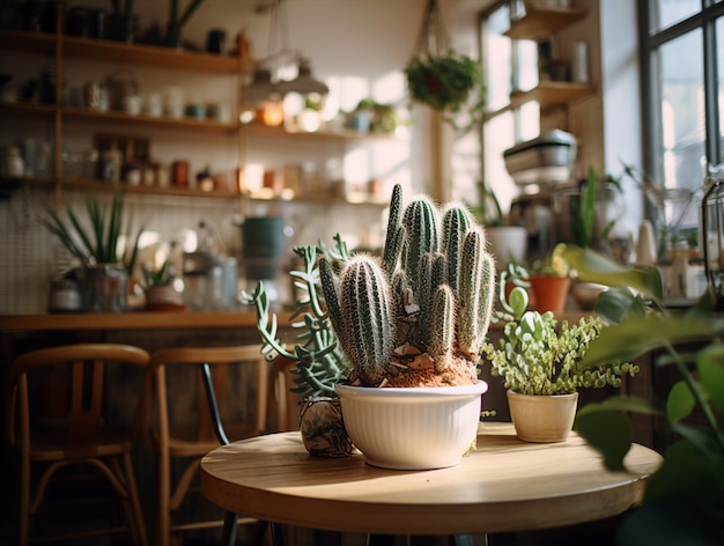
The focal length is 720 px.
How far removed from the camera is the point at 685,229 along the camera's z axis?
3508mm

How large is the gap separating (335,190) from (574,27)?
200cm

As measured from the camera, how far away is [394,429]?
95 centimetres

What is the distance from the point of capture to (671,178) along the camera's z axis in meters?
3.84

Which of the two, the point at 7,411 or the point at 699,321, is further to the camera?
the point at 7,411

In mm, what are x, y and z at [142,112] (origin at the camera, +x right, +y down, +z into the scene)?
(-1485, -1086, 4910)

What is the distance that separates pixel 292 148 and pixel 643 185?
108 inches

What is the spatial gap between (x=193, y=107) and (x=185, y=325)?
263cm

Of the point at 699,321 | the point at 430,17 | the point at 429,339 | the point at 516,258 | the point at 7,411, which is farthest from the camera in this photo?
the point at 430,17

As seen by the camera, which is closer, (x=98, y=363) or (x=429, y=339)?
(x=429, y=339)

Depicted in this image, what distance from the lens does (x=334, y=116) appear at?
546cm

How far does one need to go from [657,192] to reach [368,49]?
10.6 ft

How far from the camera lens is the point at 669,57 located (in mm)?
3891

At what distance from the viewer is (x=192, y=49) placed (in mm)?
5066

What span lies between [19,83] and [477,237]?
15.5 feet

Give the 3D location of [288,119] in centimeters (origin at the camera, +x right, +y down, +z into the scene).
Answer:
(-53, -111, 523)

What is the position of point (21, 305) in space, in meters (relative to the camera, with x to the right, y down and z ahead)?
(-2.26, 0.22, 4.80)

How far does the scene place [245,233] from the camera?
3912 millimetres

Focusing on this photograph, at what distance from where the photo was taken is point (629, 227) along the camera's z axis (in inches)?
141

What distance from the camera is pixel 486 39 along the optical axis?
560 centimetres

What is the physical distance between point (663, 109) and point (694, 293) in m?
1.64

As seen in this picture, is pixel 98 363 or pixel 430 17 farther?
pixel 430 17

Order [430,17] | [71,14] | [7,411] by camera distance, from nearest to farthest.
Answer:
[7,411] < [71,14] < [430,17]
